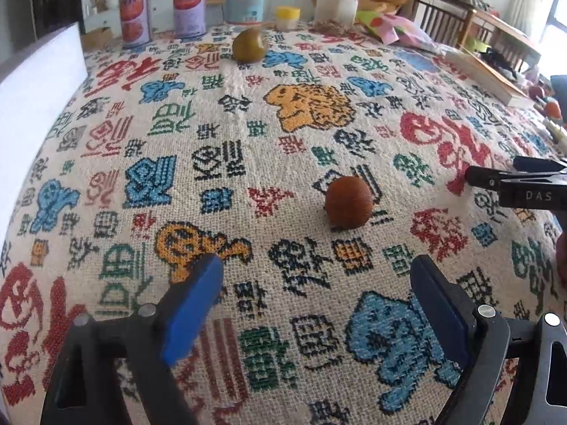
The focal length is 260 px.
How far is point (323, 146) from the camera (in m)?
0.209
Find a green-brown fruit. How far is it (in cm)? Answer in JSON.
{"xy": [249, 43], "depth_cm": 28.2}
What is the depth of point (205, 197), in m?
0.159
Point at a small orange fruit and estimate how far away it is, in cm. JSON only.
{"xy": [349, 202], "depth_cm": 14.2}
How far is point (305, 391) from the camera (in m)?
0.092
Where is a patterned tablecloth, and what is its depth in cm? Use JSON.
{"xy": [275, 142], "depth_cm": 20.4}
